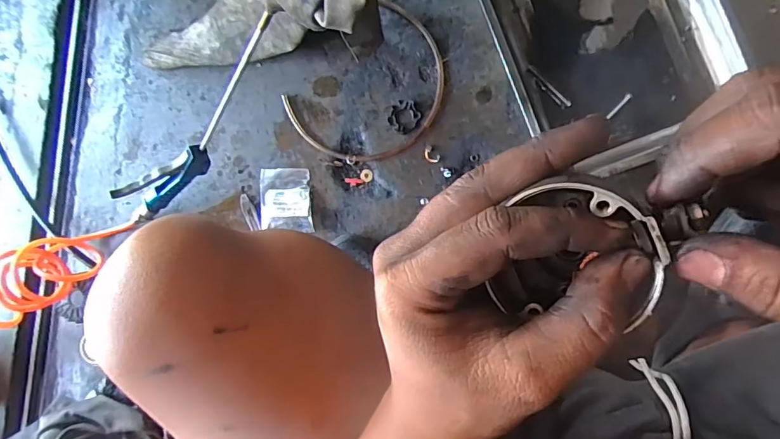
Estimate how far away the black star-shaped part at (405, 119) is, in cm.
64.1
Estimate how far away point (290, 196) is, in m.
0.65
